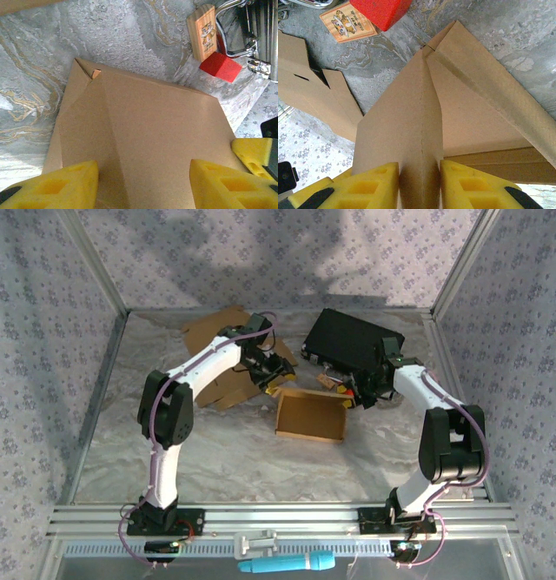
What's the range from the camera to the spot at pixel 35,84? [millimeters] Leave out the unit.
138
How far is the paper box located at 143,118 from me, looking through this camera? [millimeters] Leave out the unit.
120
Range to the spot at pixel 82,187? [millimeters] Leave out the unit.
70
How far does the spot at pixel 94,51 lie from the point of view of this shot? [millimeters] Leave out the unit.
150
The spot at pixel 210,21 and the spot at pixel 160,88: which one is nearer to the camera?
spot at pixel 160,88
How far is the spot at pixel 159,128 from where the picture was taken? [millimeters] Leave out the unit.
127
Estimate depth: the spot at pixel 85,21. [millimeters] Leave out the unit.
133
What's the spatial distance between the spot at pixel 160,88 and the paper box located at 143,118? [millimeters] Leave out the unit.
45
